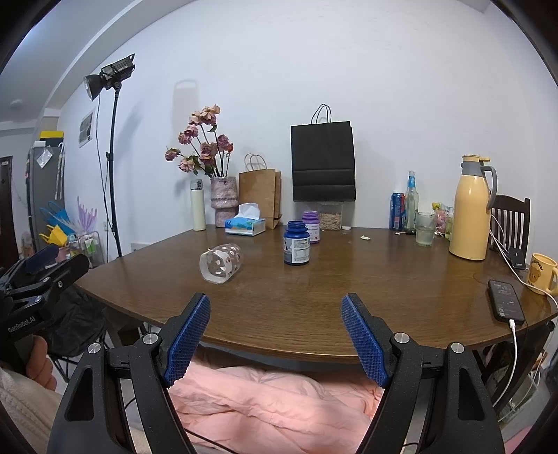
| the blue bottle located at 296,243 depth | 48.8 cm |
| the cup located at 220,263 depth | 40.5 cm |
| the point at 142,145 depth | 114.8 cm |
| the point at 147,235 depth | 129.6 cm |
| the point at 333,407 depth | 19.0 cm |
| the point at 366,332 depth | 7.8 cm |
